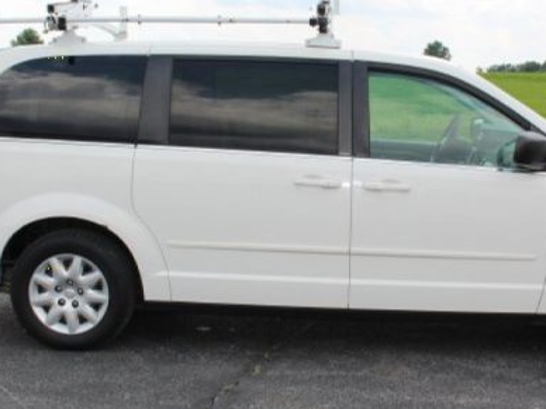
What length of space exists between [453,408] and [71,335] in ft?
7.91

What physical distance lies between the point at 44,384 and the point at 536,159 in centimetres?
308

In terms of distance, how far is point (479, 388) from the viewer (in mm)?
5111

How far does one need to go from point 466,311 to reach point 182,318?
2.12 metres

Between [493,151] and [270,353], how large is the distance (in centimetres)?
187

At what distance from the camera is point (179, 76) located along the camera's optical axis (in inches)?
224

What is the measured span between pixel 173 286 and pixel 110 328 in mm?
476

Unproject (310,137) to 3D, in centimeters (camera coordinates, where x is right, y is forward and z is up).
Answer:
(23, 554, 41)

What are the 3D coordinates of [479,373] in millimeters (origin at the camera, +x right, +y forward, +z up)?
(1224, 5385, -1003)

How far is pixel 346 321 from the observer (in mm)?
5711

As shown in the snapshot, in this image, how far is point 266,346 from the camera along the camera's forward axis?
19.5ft

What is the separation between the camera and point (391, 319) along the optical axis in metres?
5.59

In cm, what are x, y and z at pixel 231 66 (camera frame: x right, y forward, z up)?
(-25, 565, 85)

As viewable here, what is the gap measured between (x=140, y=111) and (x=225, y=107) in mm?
534

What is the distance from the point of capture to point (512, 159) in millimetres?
5392

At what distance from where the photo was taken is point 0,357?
18.7ft

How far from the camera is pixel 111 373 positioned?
5.40 m

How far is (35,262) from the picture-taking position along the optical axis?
5.74m
